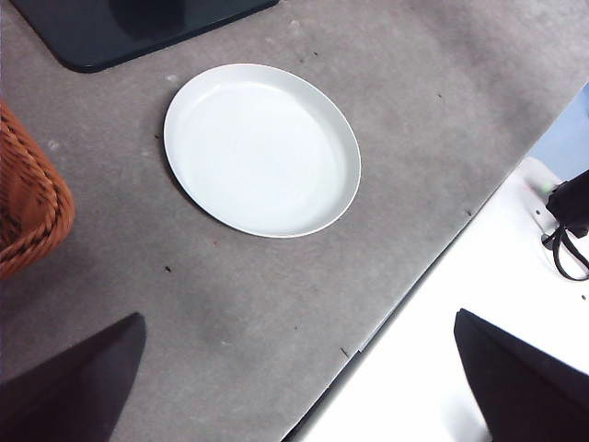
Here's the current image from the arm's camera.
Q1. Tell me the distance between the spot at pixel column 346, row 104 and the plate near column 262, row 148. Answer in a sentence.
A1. That's roughly 0.126 m.

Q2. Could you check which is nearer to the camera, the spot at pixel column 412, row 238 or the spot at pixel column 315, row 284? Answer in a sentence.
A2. I'd say the spot at pixel column 315, row 284.

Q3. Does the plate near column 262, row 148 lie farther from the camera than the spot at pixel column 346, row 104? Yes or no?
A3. no

